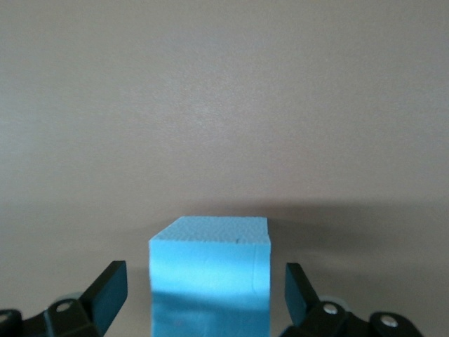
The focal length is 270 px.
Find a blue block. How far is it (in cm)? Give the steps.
Location: (209, 261)
Opposite edges: (150, 276), (269, 276)
Span in the image = 269 - 150 = 119 px
Actual span ≈ 5.7 cm
Depth = focal length · actual span / span in the image = 270 · 5.7 / 119 = 12.9 cm
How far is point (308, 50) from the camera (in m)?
0.173
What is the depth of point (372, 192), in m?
0.171
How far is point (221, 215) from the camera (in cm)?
18.2
